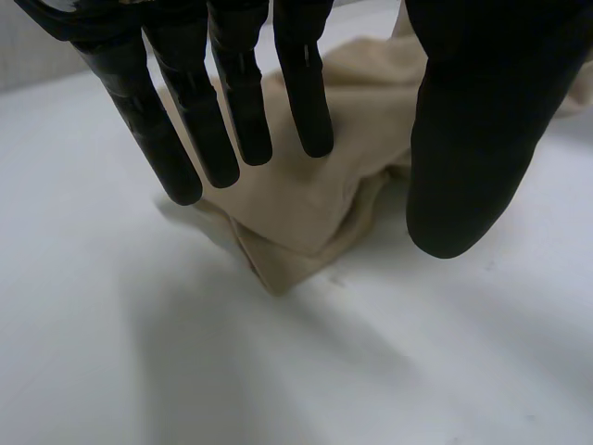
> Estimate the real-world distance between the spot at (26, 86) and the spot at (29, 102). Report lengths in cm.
6.0 cm.
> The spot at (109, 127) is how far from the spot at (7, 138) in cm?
13.3 cm.
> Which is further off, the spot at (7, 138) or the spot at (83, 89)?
The spot at (83, 89).
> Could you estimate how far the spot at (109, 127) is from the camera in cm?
53.3 cm.
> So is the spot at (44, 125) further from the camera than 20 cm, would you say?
Yes.
